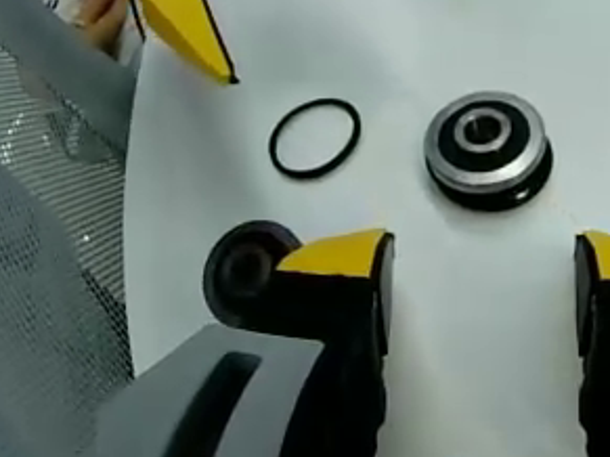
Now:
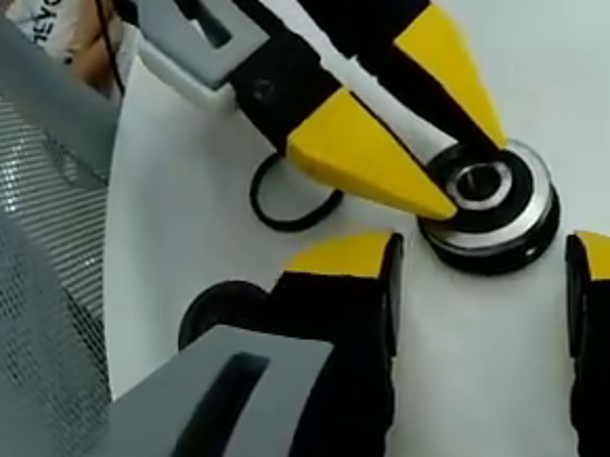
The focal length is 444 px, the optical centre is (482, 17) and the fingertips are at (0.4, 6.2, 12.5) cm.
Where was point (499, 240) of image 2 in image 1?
[497, 180]
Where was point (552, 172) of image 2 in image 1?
[545, 127]
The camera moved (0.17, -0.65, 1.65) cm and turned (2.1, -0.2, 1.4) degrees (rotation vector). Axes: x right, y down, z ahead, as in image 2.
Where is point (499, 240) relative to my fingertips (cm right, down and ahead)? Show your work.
Same point in image 1: (497, 180)
Lens distortion: too large to triangulate
Depth ≈ 10.9 cm
Right of the camera ≈ 0.5 cm
Down from the camera ≈ 6.0 cm
From the fingertips = (right, down, depth) - fingertips = (0.5, 6.0, 10.9) - (0.4, 6.2, 12.5) = (0.1, -0.2, -1.6) cm
Would the fingertips close on that exact spot? yes
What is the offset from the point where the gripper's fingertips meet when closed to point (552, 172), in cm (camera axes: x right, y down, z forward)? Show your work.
Same point in image 1: (545, 127)
Lens distortion: too large to triangulate
Depth ≈ 14.6 cm
Right of the camera ≈ 2.4 cm
Down from the camera ≈ 5.4 cm
From the fingertips = (right, down, depth) - fingertips = (2.4, 5.4, 14.6) - (0.4, 6.2, 12.5) = (2.0, -0.8, 2.1) cm
Would the fingertips close on that exact spot? no
